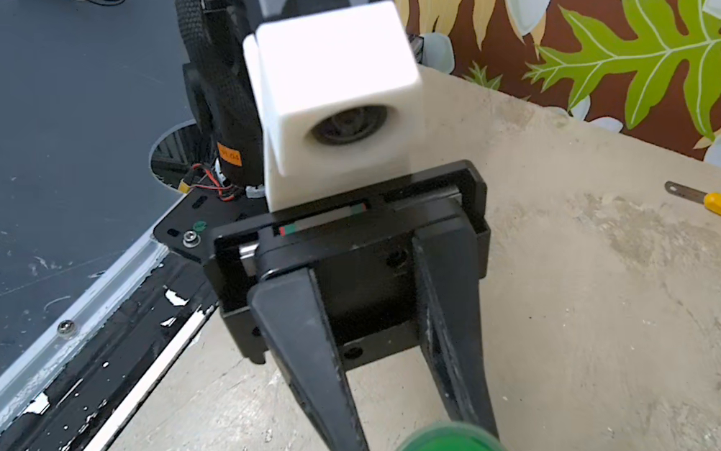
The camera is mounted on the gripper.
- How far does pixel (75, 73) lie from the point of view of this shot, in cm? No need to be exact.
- 56 cm
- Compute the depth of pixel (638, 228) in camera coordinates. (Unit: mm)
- 446 mm
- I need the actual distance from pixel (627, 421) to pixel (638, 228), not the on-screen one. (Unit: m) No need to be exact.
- 0.19 m
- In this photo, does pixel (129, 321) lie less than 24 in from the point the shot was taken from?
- yes
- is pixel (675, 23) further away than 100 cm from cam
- no
